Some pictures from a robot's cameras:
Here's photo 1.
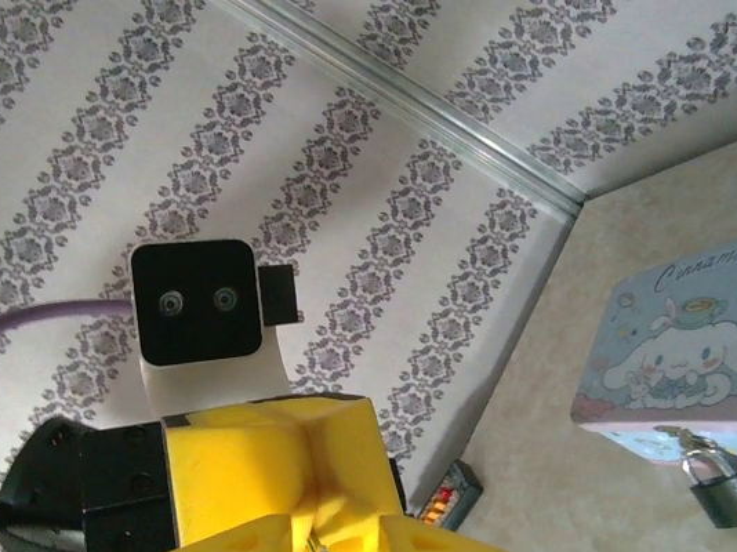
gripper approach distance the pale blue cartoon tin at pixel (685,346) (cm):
23.3
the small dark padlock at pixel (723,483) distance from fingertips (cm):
33.2
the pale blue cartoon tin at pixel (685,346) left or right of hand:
right
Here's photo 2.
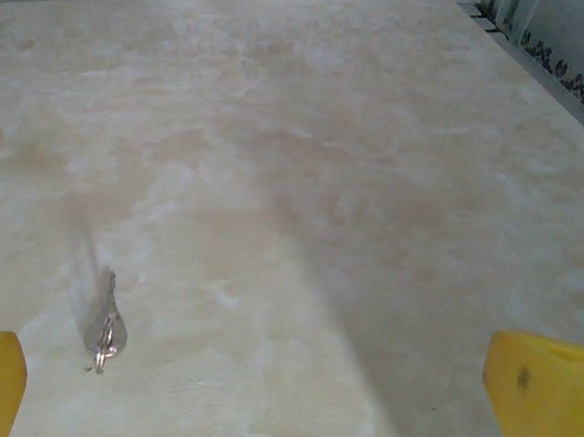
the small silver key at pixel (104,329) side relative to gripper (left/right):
left
